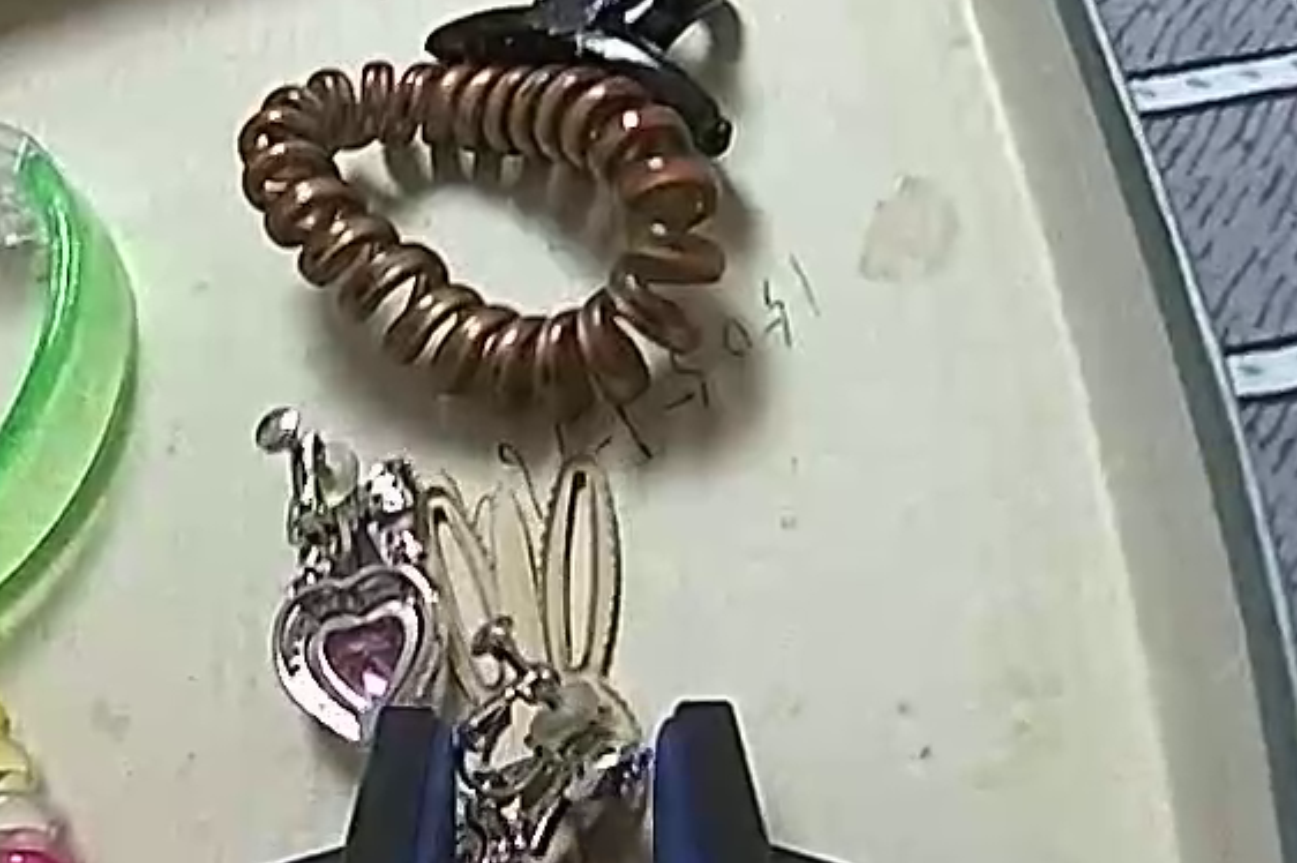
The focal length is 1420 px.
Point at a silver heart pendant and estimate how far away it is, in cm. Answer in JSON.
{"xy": [354, 640], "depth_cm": 14.4}
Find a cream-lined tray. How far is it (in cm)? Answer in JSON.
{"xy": [931, 527], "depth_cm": 14.0}
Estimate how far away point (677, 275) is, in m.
0.144
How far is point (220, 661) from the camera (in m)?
0.154
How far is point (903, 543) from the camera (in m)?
0.140
